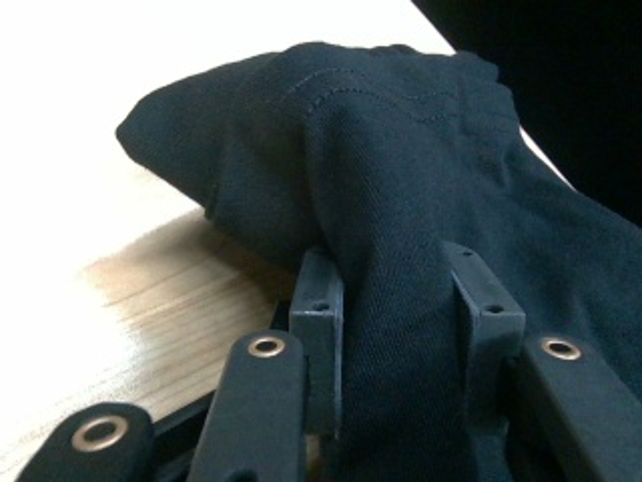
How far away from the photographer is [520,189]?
16.4cm

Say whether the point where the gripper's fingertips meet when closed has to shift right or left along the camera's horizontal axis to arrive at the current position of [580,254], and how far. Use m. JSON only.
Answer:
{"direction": "right", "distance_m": 0.071}

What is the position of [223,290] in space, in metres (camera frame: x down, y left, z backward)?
(0.016, 0.031, -0.139)

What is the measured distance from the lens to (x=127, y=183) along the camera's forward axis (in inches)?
5.72

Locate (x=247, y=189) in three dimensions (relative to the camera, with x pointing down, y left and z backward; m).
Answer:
(-0.012, 0.017, -0.102)

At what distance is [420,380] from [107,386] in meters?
0.079

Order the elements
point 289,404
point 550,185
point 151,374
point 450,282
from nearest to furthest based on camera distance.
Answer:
1. point 289,404
2. point 450,282
3. point 151,374
4. point 550,185

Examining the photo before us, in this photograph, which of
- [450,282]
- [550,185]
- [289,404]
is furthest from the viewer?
[550,185]

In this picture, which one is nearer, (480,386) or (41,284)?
(480,386)

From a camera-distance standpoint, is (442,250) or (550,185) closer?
(442,250)

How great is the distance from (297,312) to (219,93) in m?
0.058

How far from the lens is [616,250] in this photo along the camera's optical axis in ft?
0.462

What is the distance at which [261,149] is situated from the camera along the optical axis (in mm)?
97

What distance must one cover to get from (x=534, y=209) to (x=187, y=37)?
0.170 metres

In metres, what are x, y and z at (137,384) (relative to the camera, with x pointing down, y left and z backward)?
(0.036, 0.046, -0.112)

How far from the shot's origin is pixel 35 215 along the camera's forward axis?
0.126 m

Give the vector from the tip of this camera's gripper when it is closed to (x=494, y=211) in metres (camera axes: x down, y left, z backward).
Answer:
(-0.017, -0.049, -0.046)

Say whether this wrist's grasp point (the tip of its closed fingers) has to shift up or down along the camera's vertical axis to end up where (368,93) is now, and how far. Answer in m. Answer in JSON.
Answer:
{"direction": "up", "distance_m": 0.038}

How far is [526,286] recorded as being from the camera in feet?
0.449

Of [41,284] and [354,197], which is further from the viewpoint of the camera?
[41,284]

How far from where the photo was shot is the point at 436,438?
71mm

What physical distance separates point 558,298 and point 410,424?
81 mm

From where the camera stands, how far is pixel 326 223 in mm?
87

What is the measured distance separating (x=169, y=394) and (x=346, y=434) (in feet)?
0.197

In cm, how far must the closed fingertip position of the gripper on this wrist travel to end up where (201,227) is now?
6.7

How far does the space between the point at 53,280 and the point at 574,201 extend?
0.578ft

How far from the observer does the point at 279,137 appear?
0.091 meters
